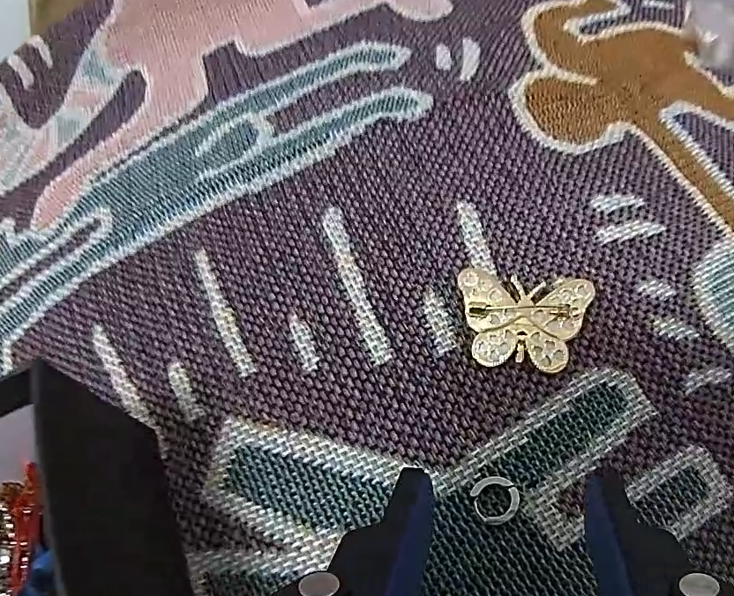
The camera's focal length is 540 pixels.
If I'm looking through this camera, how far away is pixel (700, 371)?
approx. 14.2 centimetres
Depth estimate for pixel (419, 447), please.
approx. 14.6 centimetres
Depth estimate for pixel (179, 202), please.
approx. 20.4 centimetres
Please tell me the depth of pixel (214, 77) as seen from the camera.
approx. 24.6 centimetres
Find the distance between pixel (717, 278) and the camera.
approx. 15.6 centimetres
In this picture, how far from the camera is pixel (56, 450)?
approx. 10.2 centimetres
